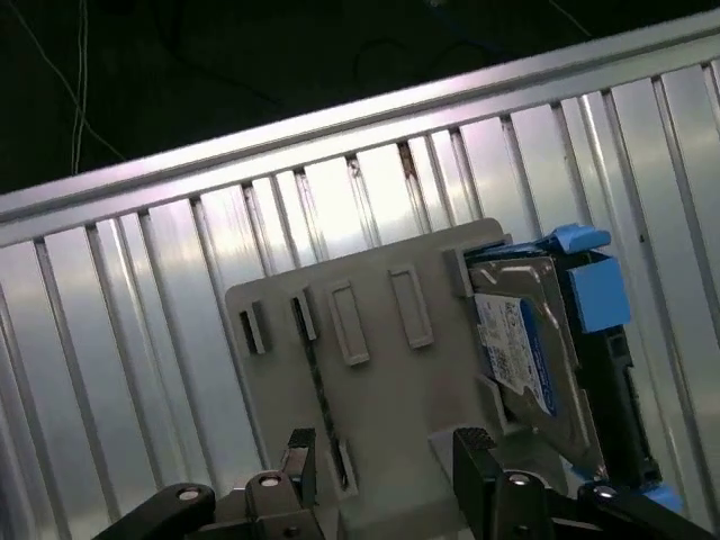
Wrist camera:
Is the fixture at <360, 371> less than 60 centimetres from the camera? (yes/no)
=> yes
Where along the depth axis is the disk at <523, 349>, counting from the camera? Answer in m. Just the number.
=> 0.230
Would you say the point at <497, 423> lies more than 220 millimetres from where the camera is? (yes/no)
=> yes
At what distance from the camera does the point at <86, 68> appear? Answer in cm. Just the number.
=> 116.4
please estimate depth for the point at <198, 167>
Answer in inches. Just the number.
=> 13.2
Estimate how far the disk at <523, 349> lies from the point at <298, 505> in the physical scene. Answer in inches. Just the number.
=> 6.4
